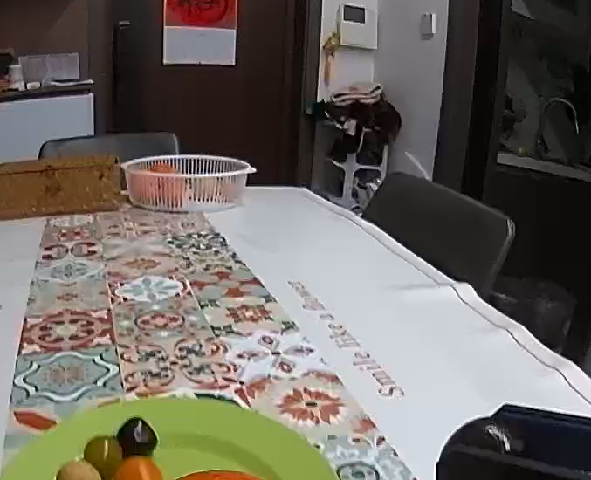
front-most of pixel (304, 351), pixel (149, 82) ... pixel (304, 351)
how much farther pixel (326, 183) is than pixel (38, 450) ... 2.10 m
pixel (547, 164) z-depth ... 2.29 m
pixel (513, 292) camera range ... 2.21 m
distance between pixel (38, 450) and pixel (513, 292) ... 2.21 m
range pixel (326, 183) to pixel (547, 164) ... 1.04 m
